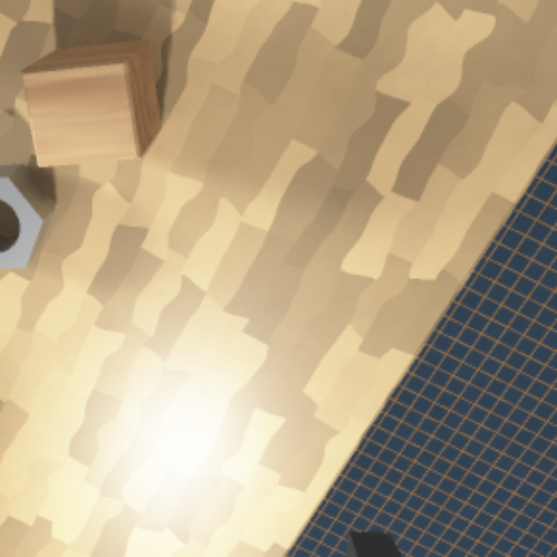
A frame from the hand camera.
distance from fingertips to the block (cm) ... 21
